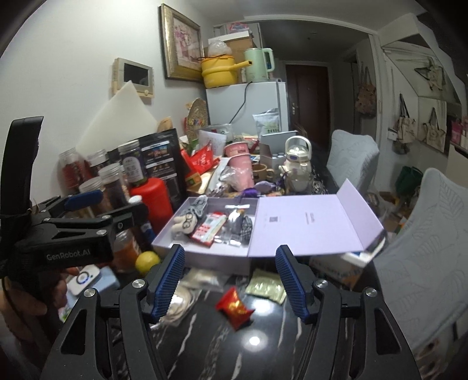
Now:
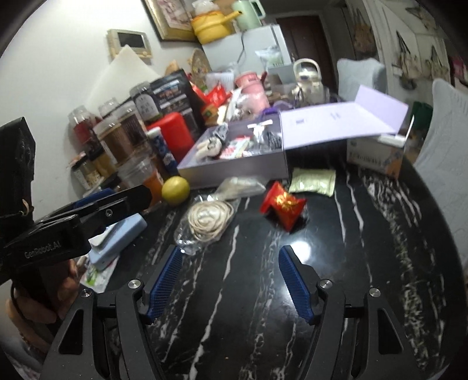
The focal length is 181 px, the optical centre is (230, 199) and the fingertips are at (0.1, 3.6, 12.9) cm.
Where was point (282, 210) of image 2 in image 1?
[232, 315]
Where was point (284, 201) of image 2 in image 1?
[235, 309]
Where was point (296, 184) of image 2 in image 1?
[252, 286]
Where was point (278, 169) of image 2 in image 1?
[240, 268]
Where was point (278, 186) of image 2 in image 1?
[234, 293]
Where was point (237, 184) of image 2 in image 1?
[200, 281]
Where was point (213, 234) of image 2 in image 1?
[174, 318]
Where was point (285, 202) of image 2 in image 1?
[235, 310]
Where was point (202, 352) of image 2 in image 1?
out of view
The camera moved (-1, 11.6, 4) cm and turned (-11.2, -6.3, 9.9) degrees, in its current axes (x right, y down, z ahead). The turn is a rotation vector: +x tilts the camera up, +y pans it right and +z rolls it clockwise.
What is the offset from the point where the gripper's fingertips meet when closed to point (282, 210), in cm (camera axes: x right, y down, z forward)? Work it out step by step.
Same point in image 1: (232, 315)
Lens distortion: too large to triangulate
Depth ≈ 23.7 cm
Right of the camera ≈ 7.0 cm
Down from the camera ≈ 1.5 cm
Offset = (right, down, depth) - fingertips = (7.0, 1.5, 23.7) - (0.1, 3.6, 12.9) = (6.9, -2.1, 10.8) cm
Would closing now pinch that exact spot? no
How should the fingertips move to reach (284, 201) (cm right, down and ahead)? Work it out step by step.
Same point in image 1: (235, 309)
Lens distortion: too large to triangulate
Depth ≈ 23.7 cm
Right of the camera ≈ 7.4 cm
Down from the camera ≈ 0.3 cm
Offset = (right, down, depth) - fingertips = (7.4, 0.3, 23.7) - (0.1, 3.6, 12.9) = (7.3, -3.3, 10.8) cm
Would closing now pinch that exact spot? no
